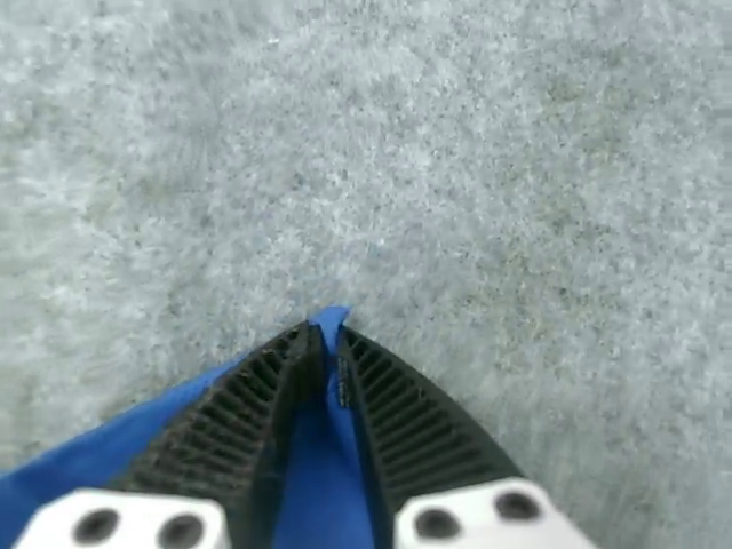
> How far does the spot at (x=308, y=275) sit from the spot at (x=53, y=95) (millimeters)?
approx. 91mm
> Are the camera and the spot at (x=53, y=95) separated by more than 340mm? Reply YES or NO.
NO
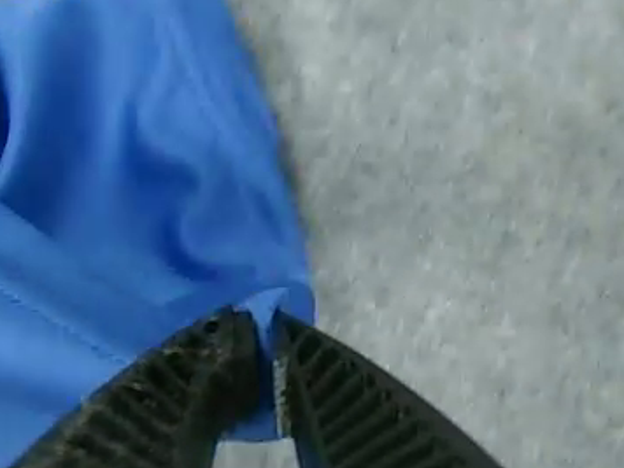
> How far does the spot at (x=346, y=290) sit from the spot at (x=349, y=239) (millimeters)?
approx. 18mm
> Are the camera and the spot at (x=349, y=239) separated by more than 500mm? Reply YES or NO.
NO
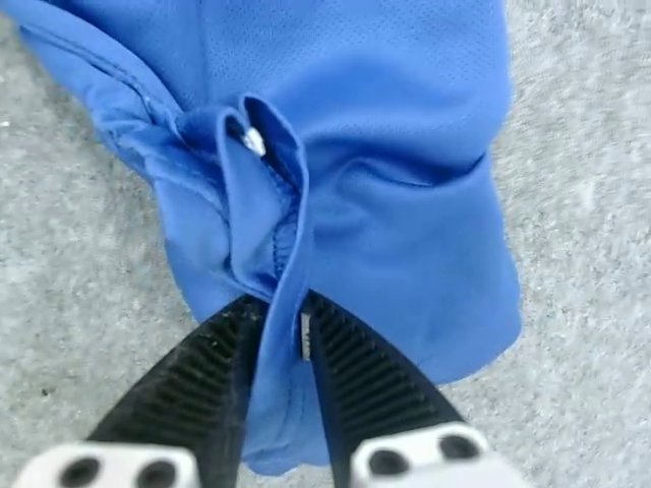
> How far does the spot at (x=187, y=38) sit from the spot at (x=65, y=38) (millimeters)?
approx. 32mm
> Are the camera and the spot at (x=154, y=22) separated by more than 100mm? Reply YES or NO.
YES
